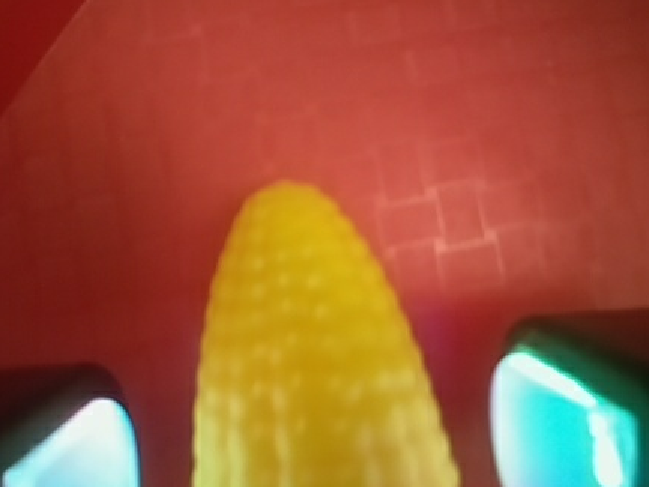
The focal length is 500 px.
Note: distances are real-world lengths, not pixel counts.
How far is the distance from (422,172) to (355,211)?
0.041 feet

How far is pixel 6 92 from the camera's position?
7.5cm

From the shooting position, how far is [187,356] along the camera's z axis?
0.249ft

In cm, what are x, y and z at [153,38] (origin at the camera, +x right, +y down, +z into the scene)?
(-2.8, -3.3, 7.7)

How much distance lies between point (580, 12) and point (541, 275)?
45 mm

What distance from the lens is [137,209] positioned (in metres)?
0.076

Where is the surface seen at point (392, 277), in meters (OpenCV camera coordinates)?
(0.011, 0.005, 0.078)

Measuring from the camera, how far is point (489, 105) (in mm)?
79

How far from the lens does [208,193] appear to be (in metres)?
0.077

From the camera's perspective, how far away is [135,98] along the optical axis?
3.03 inches

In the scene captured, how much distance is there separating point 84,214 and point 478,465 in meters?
0.073

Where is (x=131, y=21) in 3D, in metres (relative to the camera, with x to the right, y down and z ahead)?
(-0.031, -0.036, 0.077)

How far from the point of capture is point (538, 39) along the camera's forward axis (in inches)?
3.15

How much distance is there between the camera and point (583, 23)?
81 mm

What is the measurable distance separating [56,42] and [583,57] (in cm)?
8.8

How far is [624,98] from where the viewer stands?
80 millimetres

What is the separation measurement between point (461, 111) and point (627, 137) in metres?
0.029

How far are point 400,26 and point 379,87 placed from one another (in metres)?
0.011
